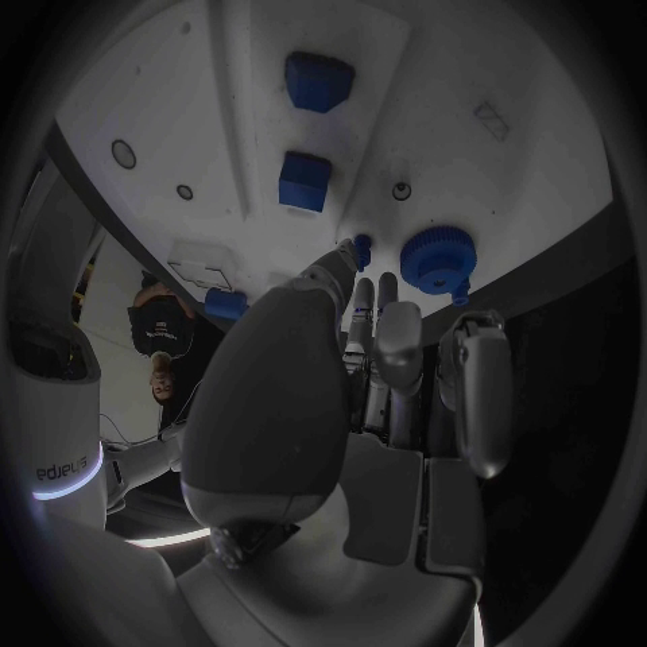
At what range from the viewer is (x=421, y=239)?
4.34 inches

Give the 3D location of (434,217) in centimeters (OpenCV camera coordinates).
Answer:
(7.1, -5.6, 9.8)

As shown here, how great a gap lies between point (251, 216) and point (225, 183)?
0.04m

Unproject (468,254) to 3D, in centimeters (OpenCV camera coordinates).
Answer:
(10.0, -4.0, 10.1)

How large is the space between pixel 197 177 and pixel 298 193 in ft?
0.23

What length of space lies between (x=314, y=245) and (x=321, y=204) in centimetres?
5.8

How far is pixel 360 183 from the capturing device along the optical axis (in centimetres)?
9.0

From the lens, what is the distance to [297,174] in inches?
2.73

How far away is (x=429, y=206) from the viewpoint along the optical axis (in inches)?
3.65

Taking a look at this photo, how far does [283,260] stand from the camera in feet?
0.55

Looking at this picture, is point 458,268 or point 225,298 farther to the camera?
point 225,298

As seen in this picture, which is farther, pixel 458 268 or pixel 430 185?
pixel 458 268

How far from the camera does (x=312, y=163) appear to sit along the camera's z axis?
0.237 ft

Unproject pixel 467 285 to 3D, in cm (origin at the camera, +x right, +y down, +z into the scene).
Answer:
(12.7, -2.8, 13.2)

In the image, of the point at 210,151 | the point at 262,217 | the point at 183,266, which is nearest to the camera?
the point at 210,151

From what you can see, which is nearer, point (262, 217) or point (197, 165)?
point (197, 165)

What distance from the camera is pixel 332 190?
0.289ft

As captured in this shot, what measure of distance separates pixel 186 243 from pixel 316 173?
6.21 inches

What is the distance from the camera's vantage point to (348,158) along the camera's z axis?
0.232 feet

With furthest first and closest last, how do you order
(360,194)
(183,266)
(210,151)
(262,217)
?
1. (183,266)
2. (262,217)
3. (360,194)
4. (210,151)

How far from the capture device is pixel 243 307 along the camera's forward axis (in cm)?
25.2

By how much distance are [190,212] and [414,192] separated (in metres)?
0.15

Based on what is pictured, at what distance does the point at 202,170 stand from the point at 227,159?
19 millimetres
